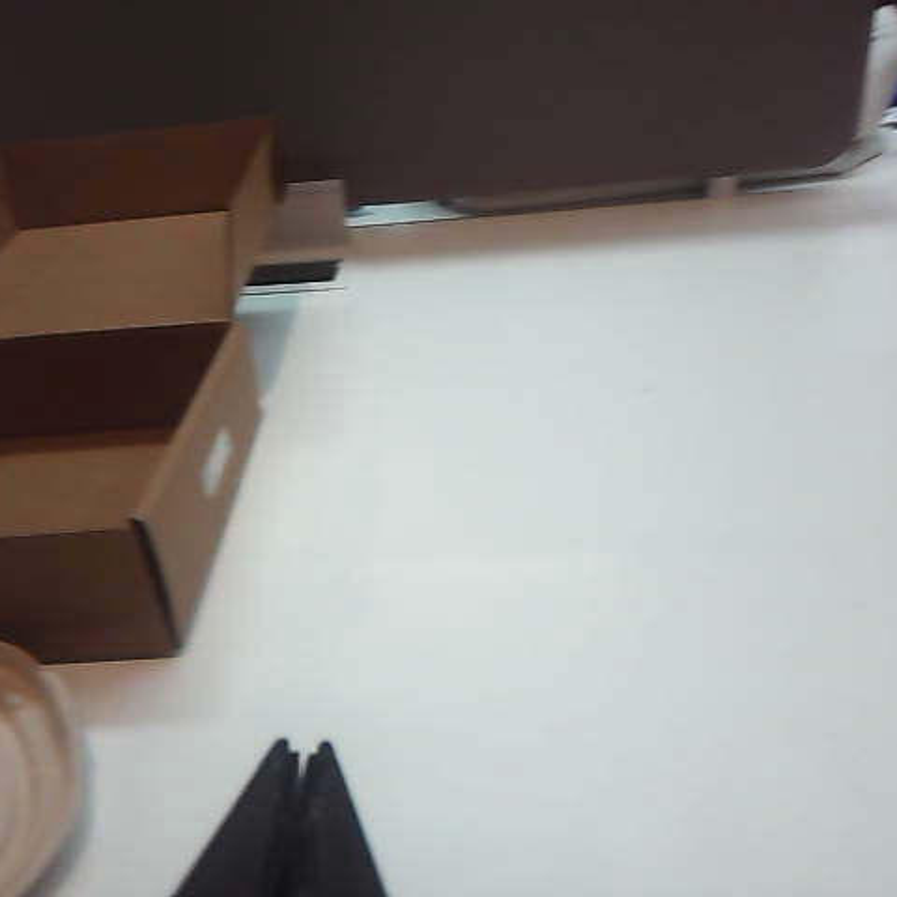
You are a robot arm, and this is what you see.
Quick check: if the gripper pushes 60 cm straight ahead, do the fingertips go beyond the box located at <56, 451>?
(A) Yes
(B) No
A
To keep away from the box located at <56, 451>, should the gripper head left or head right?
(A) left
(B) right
B
